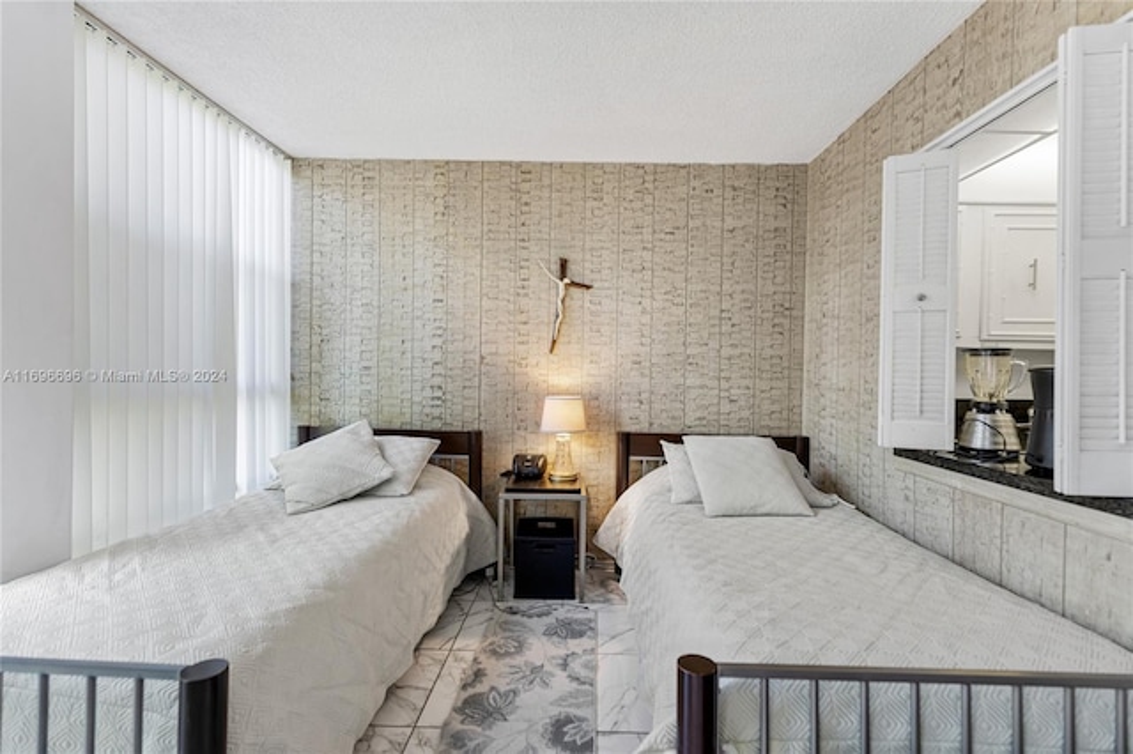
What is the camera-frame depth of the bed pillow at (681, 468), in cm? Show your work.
Opposite edges: (674, 442), (685, 504)
Real span parallel to the image plane ≈ 33.9 cm
Apparent span = √((685 - 674)² + (504 - 442)²) = 63 px
Focal length ≈ 550 px
Distance from the camera = focal length · real span / apparent span = 550 · 33.9 / 63 = 296.0 cm
